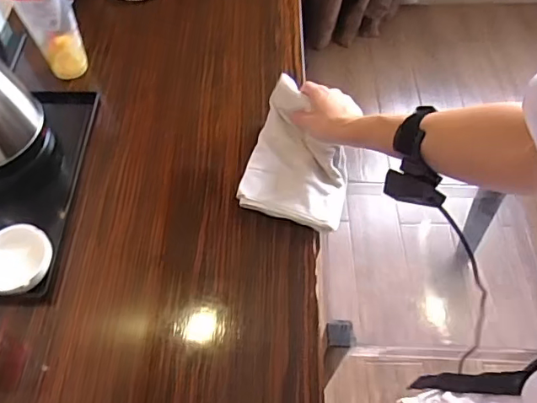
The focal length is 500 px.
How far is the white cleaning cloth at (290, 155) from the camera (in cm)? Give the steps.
Edges: (288, 74), (246, 208)
Actual size ≈ 19.5 cm
Apparent size = sqrt((288 - 246)^2 + (208 - 74)^2) = 140 px
Depth = focal length * actual size / apparent size = 500 * 19.5 / 140 = 69.6 cm
